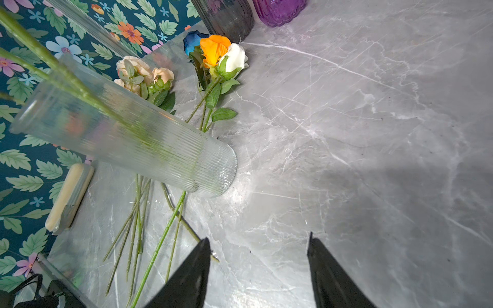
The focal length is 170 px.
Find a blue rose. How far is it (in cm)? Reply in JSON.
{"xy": [192, 39], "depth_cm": 37.9}
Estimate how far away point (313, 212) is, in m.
0.191
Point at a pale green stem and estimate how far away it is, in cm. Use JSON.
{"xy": [173, 215], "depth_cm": 28.3}
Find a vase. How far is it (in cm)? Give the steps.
Pixel: (226, 16)
Edge pixels: (203, 21), (253, 21)
Size in pixels = 253 - 203 = 50 px
True size ≈ 10.4 cm
Depth = focal length · true size / size in pixels = 170 · 10.4 / 50 = 35.4 cm
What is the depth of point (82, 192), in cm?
51.1
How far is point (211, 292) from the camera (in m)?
0.216
